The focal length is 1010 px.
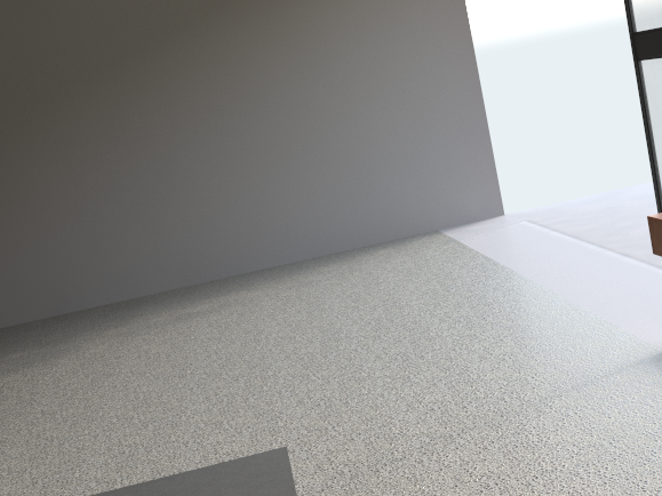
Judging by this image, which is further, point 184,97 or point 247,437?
point 184,97

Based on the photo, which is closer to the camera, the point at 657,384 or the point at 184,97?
the point at 657,384

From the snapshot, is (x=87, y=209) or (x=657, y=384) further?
(x=87, y=209)

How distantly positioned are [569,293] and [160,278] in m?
3.24

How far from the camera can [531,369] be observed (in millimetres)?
3546

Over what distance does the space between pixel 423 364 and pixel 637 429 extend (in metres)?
1.20

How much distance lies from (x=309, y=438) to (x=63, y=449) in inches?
40.7

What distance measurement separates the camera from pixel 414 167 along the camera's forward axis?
695 centimetres

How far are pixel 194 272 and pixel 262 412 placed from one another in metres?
3.24

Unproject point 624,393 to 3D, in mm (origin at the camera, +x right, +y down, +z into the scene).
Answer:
(913, 453, 3110)

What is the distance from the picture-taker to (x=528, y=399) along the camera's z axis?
10.7 feet

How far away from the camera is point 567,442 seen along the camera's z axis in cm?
283

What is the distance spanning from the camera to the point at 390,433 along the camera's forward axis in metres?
3.22

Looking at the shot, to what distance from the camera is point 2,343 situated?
623cm

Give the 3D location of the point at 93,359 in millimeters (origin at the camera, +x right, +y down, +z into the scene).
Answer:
(-1207, 567, 5247)

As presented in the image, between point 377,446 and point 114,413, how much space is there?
1.44 metres

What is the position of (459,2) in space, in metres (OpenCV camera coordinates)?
(0.87, -1.67, 6.84)

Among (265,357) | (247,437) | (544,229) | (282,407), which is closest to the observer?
(247,437)

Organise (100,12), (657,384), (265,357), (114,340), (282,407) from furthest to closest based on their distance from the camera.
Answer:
(100,12) > (114,340) > (265,357) > (282,407) > (657,384)

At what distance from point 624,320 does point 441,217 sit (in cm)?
319

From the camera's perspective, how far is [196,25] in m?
6.67

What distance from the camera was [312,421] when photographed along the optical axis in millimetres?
3511

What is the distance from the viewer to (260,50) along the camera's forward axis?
265 inches
